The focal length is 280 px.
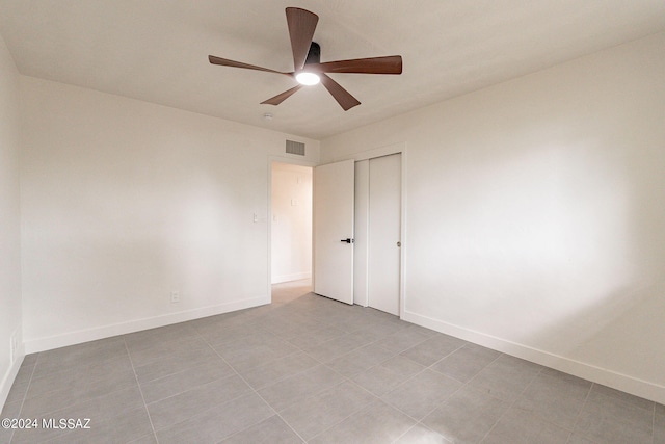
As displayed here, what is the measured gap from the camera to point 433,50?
2.19 meters

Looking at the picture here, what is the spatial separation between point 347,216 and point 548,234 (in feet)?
7.96

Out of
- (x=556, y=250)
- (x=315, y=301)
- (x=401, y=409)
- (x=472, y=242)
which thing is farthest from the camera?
(x=315, y=301)

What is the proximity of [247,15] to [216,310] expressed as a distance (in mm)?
3301

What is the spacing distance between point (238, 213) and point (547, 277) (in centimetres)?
355

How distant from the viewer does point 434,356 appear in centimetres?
262

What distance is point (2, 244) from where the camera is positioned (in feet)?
6.54

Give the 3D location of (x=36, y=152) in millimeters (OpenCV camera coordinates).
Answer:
(-2770, -652, 2635)

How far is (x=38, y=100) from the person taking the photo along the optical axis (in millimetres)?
2641

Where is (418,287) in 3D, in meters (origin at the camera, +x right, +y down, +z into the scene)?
(1.03, 0.79, 3.38)

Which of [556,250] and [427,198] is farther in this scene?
[427,198]

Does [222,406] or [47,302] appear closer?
[222,406]

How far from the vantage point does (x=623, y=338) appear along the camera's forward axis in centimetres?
209

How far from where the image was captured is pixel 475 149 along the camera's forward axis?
2893 millimetres

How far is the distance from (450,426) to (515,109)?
2.65 metres

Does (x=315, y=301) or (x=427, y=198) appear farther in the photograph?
(x=315, y=301)

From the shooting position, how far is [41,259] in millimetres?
2656

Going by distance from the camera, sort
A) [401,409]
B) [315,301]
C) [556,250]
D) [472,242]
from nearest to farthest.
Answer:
[401,409]
[556,250]
[472,242]
[315,301]

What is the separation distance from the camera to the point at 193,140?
11.5ft

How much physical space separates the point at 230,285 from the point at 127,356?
141 centimetres

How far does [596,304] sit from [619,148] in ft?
3.96

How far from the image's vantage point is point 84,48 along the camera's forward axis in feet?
7.19

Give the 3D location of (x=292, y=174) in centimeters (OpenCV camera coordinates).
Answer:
(-83, -99, 584)
